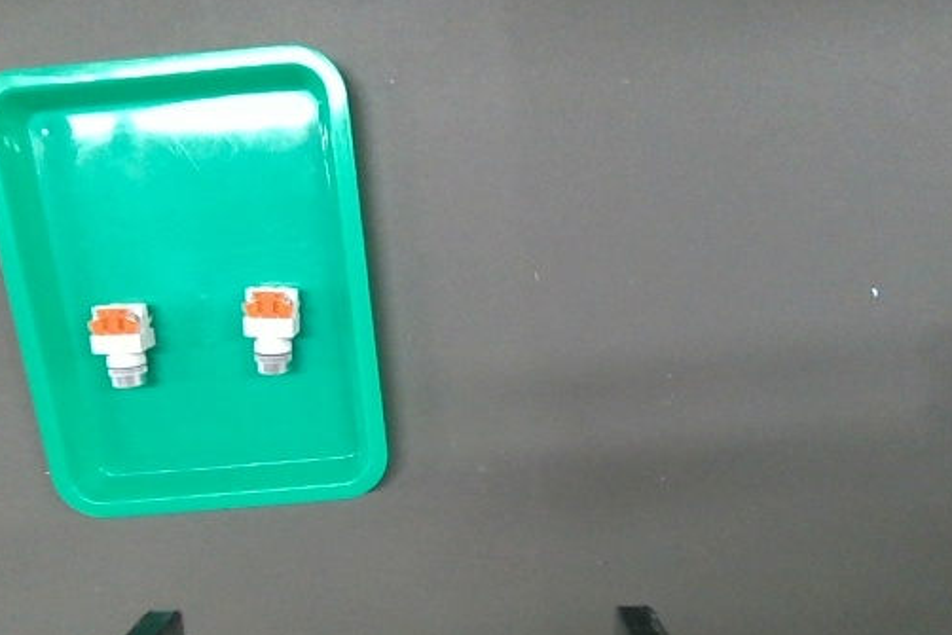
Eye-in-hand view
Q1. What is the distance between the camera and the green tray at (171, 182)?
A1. Its depth is about 54.4 centimetres.

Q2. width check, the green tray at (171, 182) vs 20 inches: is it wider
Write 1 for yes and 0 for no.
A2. 0

